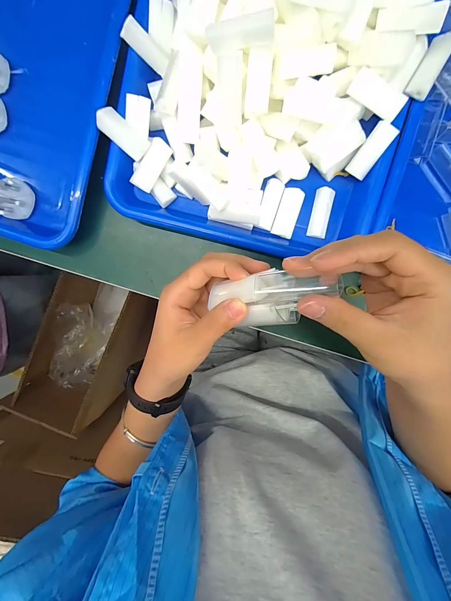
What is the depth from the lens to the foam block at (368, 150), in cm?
25.4
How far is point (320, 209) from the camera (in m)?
0.27
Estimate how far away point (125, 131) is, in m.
0.25
